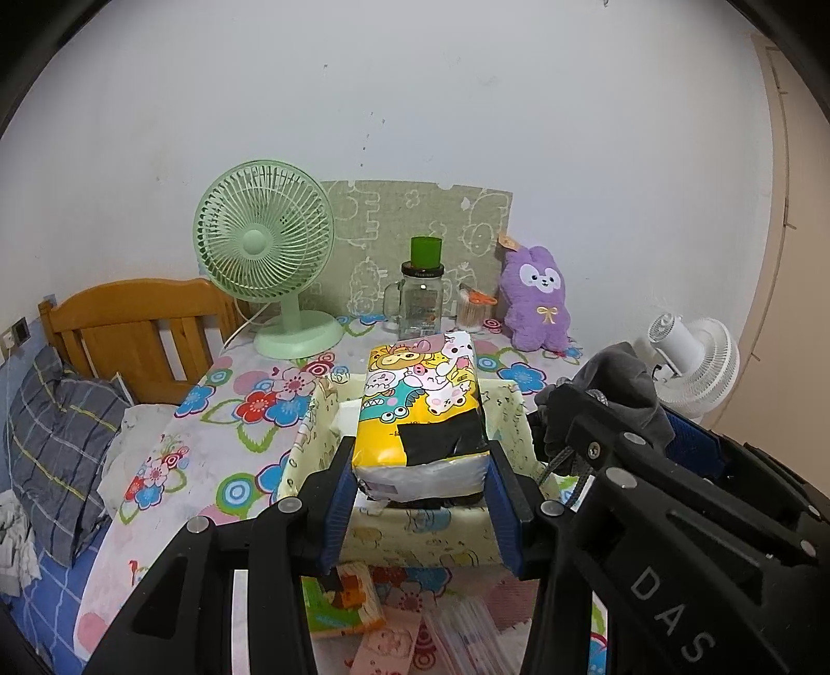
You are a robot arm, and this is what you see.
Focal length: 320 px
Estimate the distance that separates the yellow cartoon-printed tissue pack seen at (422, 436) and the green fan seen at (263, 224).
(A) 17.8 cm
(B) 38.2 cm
(B)
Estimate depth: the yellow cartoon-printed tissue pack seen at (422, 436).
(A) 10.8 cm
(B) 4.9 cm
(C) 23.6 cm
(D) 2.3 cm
(A)
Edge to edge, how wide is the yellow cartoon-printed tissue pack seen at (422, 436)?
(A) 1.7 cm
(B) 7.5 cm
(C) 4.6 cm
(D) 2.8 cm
(C)
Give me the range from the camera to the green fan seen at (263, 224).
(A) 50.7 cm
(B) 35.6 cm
(B)
